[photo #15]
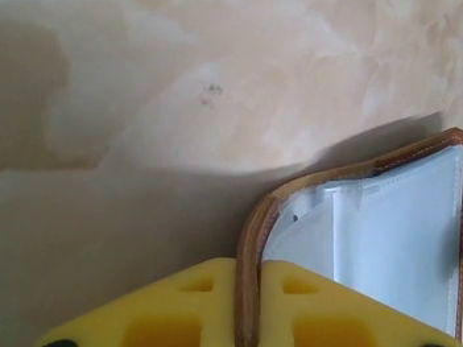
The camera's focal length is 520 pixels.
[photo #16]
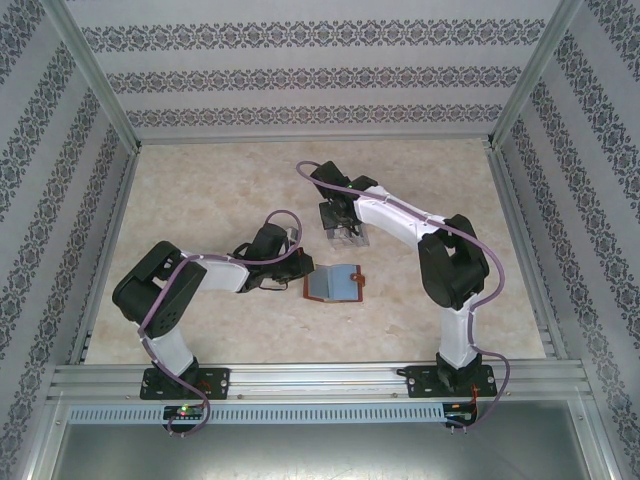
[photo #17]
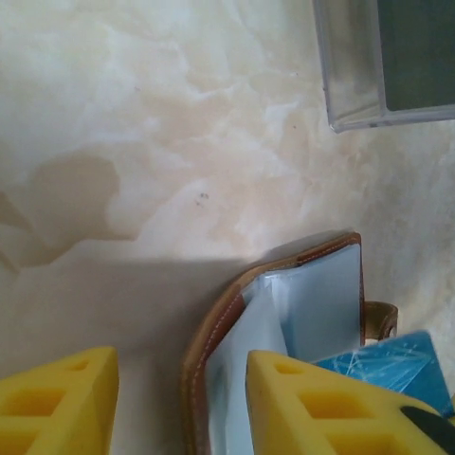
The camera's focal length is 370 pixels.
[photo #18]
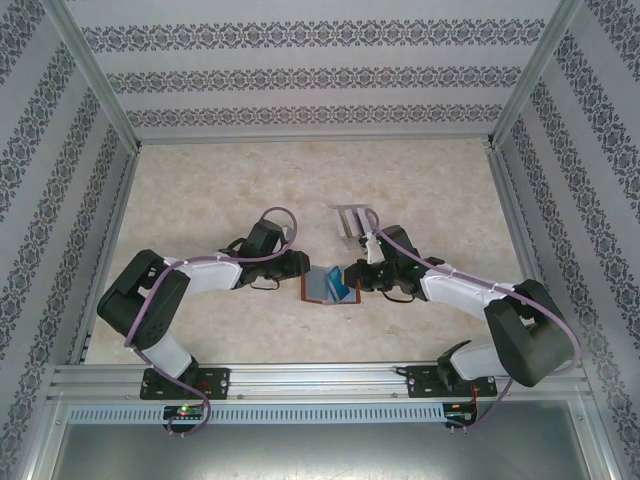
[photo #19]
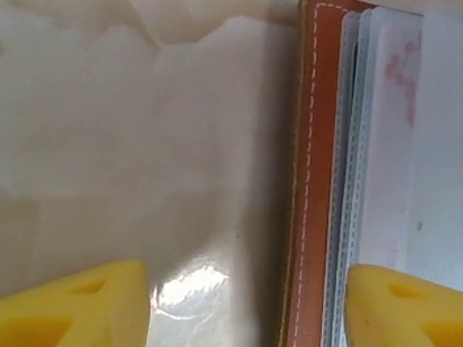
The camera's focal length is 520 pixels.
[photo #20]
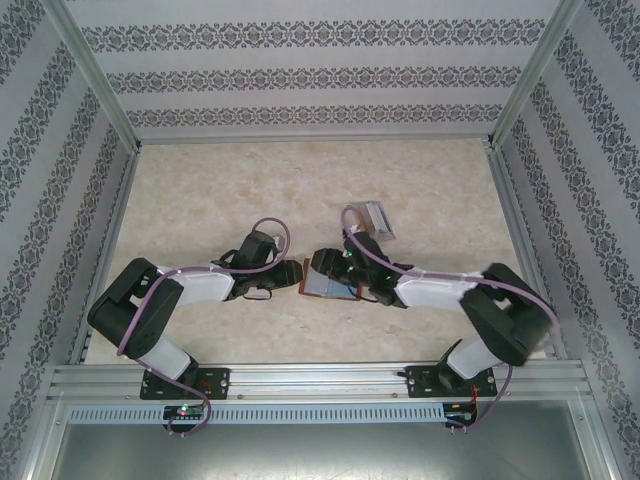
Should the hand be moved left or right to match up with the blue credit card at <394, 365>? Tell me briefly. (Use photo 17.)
Right, that's it.

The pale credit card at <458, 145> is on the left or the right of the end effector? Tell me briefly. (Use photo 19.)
Easy: right.

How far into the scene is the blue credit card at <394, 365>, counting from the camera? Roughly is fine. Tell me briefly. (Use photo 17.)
Looks like 5 inches.

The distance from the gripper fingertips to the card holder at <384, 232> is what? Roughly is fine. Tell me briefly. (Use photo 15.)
Approximately 3 inches.

